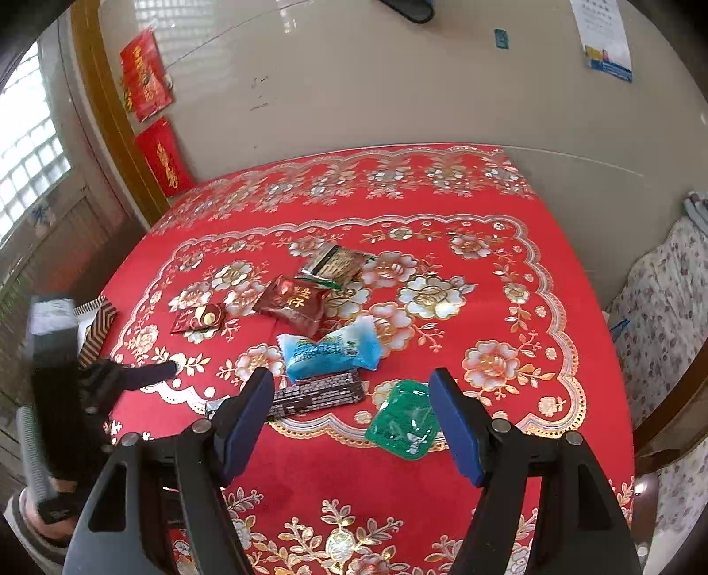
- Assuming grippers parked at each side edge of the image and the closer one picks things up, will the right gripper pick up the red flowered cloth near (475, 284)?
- yes
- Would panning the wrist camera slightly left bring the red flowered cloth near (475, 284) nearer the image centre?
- no
